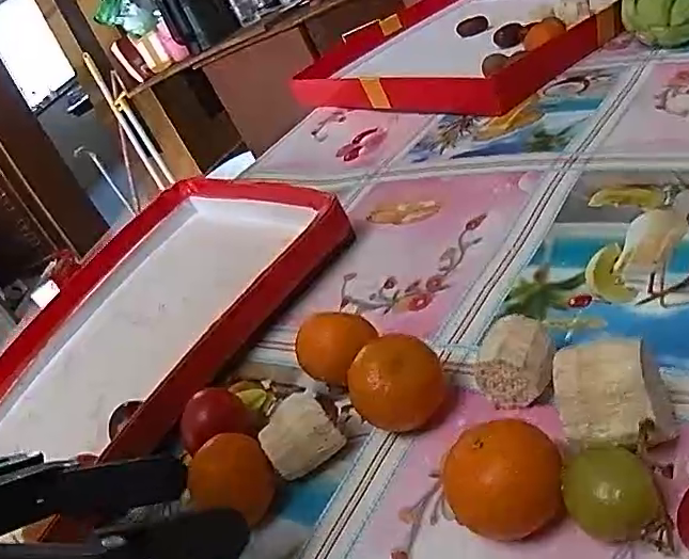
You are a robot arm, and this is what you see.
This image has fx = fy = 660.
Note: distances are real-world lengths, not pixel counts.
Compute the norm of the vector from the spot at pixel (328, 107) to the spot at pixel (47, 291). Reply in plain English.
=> Around 3198 mm, point to point.
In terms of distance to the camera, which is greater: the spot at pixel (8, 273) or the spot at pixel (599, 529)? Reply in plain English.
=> The spot at pixel (8, 273) sits farther back.
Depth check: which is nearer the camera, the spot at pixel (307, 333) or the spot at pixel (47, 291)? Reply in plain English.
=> The closer one is the spot at pixel (307, 333).
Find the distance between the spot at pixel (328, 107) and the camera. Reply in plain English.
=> Maybe 587 mm.
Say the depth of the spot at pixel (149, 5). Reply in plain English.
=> 1869 mm.
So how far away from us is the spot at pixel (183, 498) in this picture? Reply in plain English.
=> 251 mm.
